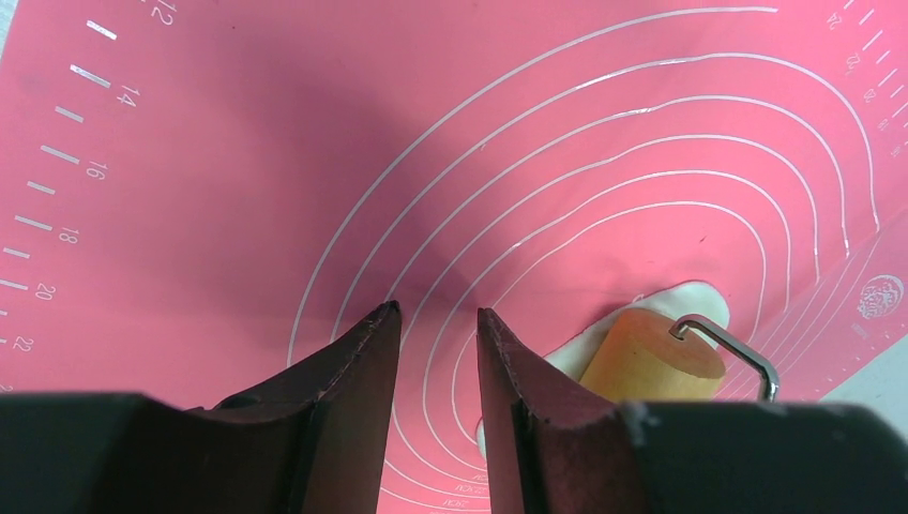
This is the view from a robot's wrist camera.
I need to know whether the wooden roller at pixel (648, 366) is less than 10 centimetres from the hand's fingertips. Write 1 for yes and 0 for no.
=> 1
